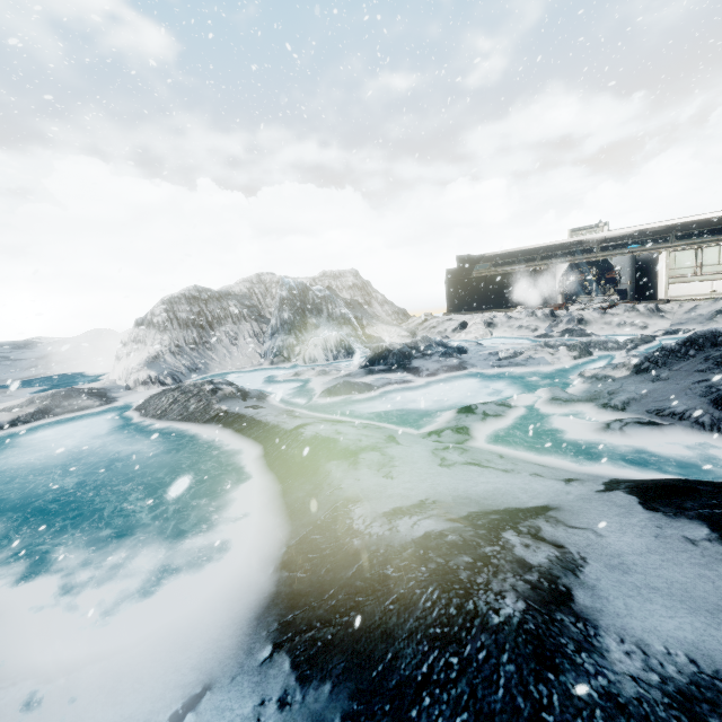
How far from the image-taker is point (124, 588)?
15.6 ft

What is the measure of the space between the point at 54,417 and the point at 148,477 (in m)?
8.79

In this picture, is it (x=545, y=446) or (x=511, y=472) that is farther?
(x=545, y=446)

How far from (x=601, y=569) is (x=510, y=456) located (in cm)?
346

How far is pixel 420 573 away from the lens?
3.36m

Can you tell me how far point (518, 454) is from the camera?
684 centimetres

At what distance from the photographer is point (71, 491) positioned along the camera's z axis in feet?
26.1

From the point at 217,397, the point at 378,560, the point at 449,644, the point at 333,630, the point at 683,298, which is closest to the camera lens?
the point at 449,644

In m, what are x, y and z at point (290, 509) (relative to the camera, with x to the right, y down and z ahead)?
(-1.10, 2.32, 5.65)

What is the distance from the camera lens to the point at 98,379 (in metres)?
22.7

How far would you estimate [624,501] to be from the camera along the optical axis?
14.4 ft

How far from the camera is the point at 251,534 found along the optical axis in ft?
17.7

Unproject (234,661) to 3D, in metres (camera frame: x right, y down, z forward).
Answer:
(-1.17, 2.77, 3.33)

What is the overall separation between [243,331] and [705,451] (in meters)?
22.5

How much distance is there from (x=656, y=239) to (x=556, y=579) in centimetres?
3004

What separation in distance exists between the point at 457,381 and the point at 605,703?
1113cm

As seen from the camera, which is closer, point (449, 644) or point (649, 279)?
point (449, 644)

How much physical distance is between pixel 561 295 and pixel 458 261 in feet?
31.9

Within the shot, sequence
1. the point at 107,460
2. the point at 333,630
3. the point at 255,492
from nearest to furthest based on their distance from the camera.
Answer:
the point at 333,630, the point at 255,492, the point at 107,460

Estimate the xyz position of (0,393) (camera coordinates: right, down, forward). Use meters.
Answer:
(-20.16, 1.80, 20.19)

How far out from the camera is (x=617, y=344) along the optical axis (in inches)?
560

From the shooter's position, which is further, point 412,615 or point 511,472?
point 511,472

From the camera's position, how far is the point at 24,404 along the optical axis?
47.4ft
